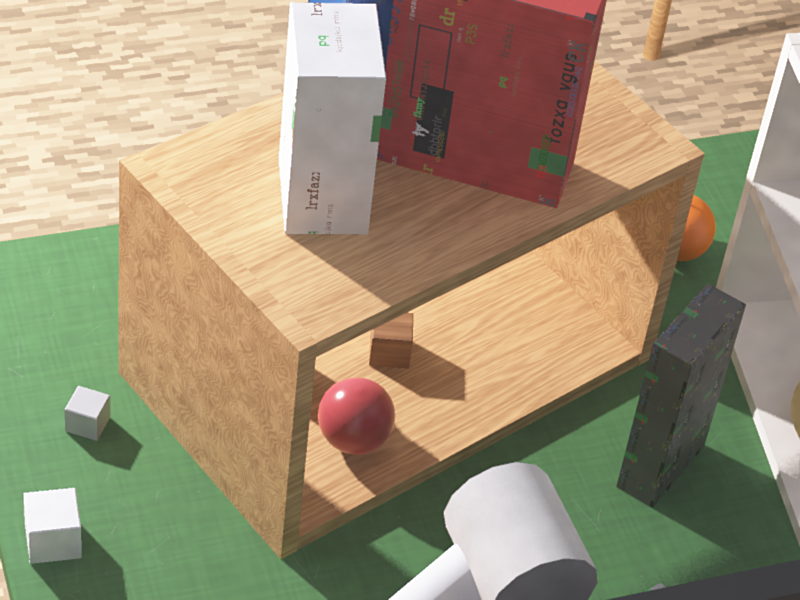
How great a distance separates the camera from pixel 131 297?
188.8 cm

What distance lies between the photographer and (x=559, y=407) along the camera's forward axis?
2.00 metres

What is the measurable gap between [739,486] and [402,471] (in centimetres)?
30.3

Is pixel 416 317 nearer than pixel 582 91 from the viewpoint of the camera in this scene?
No

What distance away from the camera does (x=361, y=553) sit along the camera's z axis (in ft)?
6.12

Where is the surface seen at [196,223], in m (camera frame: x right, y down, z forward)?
(-0.162, -0.061, 1.754)

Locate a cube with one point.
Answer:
[52, 525]

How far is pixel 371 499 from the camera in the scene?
1886mm

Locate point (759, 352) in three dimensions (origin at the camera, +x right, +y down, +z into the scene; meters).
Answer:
(0.334, 0.049, 2.053)

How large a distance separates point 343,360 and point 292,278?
28.2 centimetres

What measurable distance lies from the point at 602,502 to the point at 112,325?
0.47 meters

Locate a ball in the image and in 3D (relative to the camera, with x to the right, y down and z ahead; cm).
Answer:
[356, 415], at (-3.7, 9.8, 187.0)

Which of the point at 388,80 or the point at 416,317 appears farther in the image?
the point at 416,317

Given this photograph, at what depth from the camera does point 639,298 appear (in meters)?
2.00

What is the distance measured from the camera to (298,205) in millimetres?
1733

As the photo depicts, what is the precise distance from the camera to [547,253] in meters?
2.09

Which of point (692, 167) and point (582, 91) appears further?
point (692, 167)

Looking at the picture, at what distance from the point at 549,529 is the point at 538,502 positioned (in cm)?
2.1

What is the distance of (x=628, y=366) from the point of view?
6.678ft
